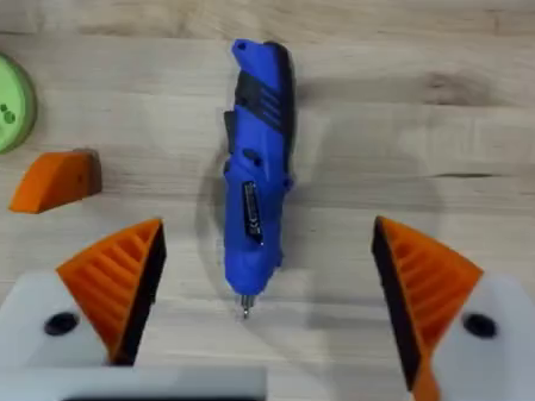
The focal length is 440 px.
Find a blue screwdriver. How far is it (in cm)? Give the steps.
Pixel: (260, 119)
Edge pixels: (259, 43), (259, 293)
Size in the image = 293 - 43 = 250 px
True size ≈ 19.6 cm
Distance = focal length * true size / size in the image = 440 * 19.6 / 250 = 34.5 cm
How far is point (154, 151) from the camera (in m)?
0.377
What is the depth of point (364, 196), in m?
0.378
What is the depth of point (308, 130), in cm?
37.0
